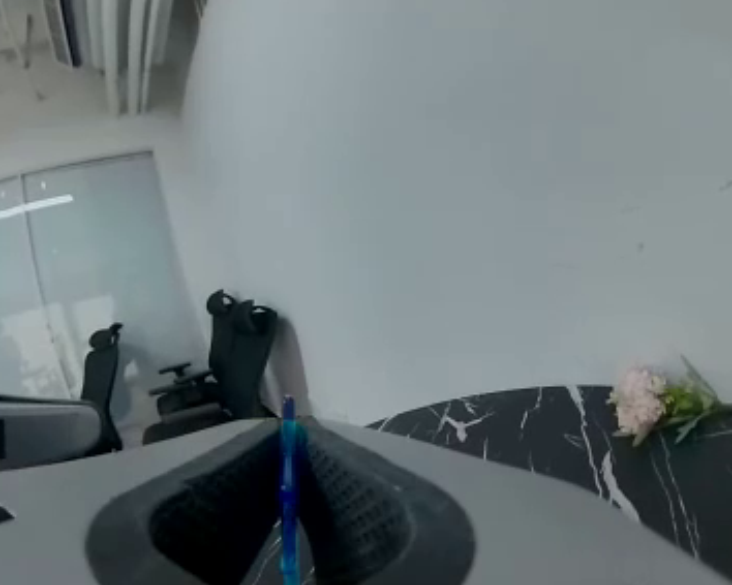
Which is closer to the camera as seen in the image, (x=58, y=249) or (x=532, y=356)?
(x=532, y=356)

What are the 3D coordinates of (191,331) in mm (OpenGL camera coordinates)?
(-1396, -348, -2273)

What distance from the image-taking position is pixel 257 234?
5.084ft

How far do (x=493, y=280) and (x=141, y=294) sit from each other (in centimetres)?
242.1

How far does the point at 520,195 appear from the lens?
0.58 meters

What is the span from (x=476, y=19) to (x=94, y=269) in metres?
2.67

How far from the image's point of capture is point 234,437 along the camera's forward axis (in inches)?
3.44

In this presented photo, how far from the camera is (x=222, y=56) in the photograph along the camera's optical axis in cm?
127.9

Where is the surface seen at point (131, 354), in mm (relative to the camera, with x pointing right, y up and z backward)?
(-1781, -531, -1978)

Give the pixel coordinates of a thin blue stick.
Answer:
(288, 528)

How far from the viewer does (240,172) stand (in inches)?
58.76

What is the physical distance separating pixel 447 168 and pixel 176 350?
2401 mm

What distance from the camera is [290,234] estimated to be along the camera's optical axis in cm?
128.1

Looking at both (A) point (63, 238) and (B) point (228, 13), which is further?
(A) point (63, 238)

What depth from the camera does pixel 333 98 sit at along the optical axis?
83.5 centimetres

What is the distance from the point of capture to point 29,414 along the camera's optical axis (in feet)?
0.28

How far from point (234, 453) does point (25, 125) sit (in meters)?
3.30

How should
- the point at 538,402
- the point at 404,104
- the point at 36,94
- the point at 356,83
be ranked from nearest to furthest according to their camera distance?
the point at 538,402
the point at 404,104
the point at 356,83
the point at 36,94
